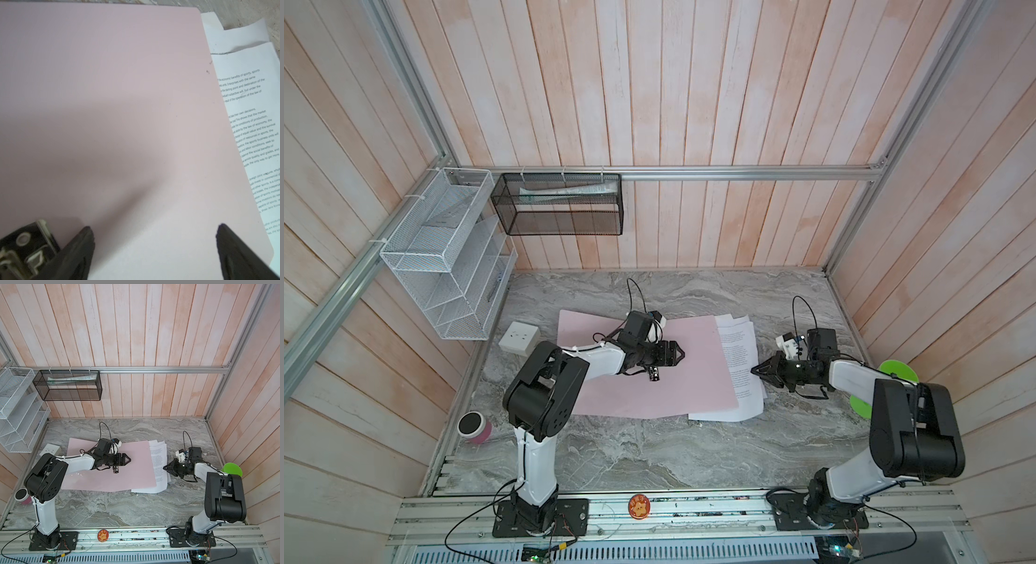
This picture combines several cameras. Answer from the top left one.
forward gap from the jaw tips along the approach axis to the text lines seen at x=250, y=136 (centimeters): 14.1
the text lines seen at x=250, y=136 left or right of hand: right
